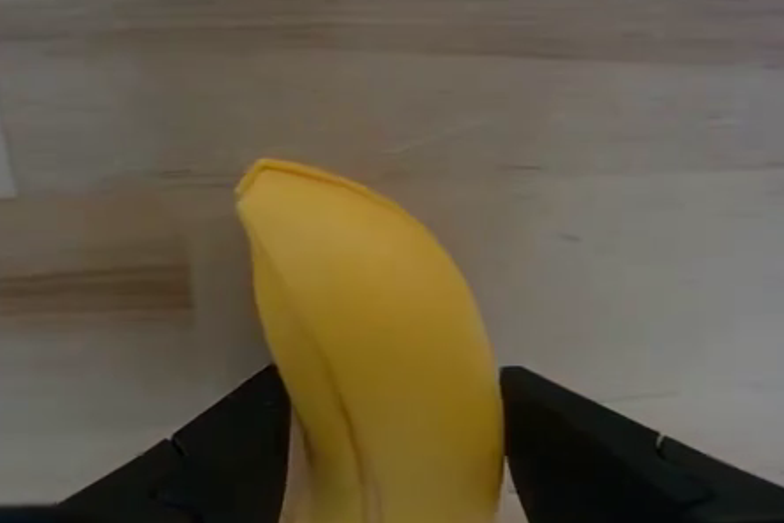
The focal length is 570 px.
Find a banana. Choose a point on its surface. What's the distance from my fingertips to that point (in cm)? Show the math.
Where the fingertips would meet: pixel (396, 399), depth ≈ 11.0 cm
Banana: pixel (371, 325), depth ≈ 8.7 cm
Ahead = object depth - fingertip depth = 8.7 - 11.0 = -2.3 cm
Right of the fingertips ≈ -0.6 cm
Down from the fingertips ≈ -1.5 cm
Distance = √(ahead² + right² + down²) = √((-2.3)² + (-0.6)² + (-1.5)²) = 2.8 cm
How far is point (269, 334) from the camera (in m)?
0.090
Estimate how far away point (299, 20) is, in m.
0.089
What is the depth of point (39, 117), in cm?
8.8
